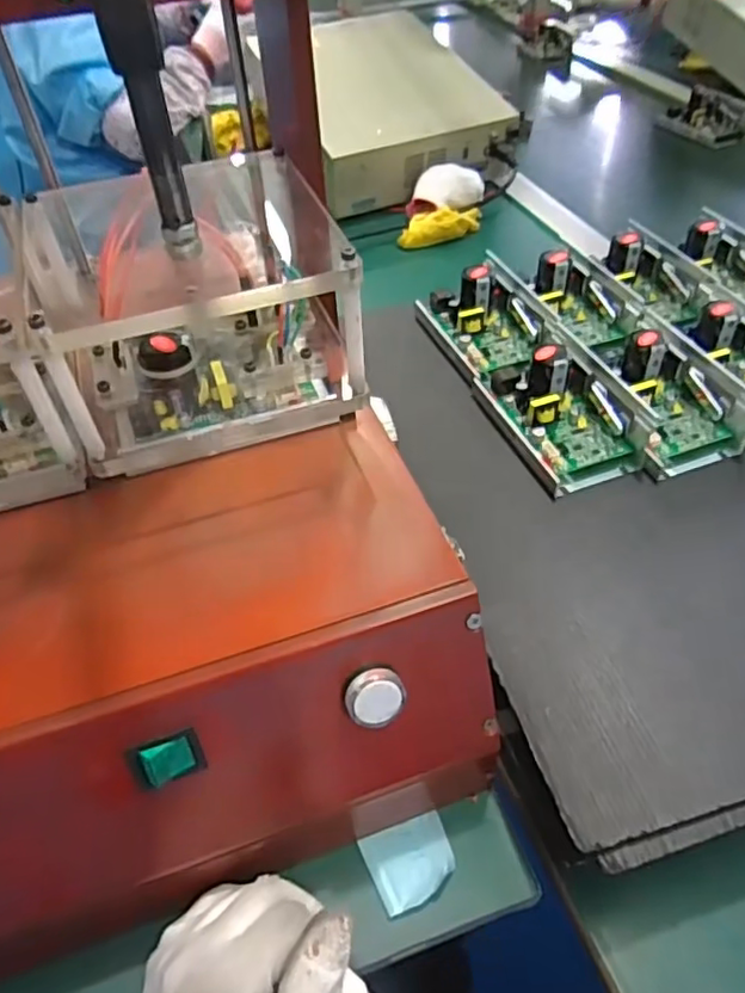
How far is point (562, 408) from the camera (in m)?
0.498
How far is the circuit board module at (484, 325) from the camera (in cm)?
60.7
